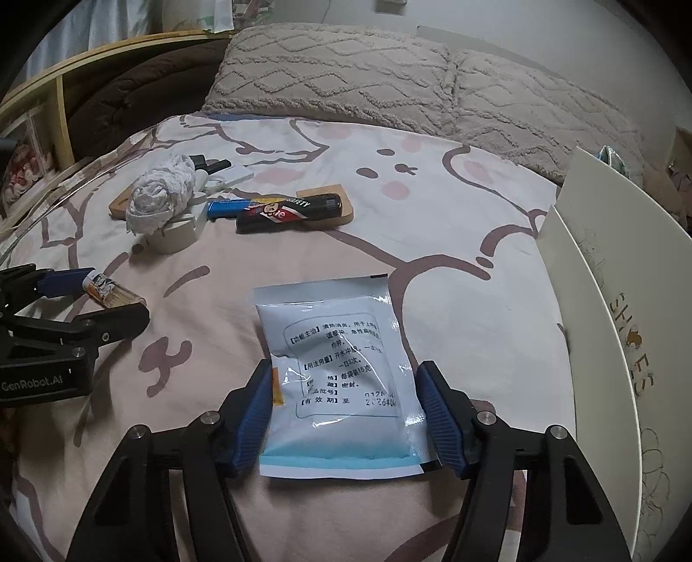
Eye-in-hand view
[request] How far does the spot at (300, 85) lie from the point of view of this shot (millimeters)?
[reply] 479 millimeters
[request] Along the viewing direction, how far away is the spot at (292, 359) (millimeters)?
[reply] 109 millimeters
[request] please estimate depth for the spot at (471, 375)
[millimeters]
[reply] 115 millimeters
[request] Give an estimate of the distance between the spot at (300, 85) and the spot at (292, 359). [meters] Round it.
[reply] 0.65 meters
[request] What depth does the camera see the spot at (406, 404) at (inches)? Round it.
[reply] 4 inches
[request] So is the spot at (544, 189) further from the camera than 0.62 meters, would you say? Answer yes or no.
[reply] no
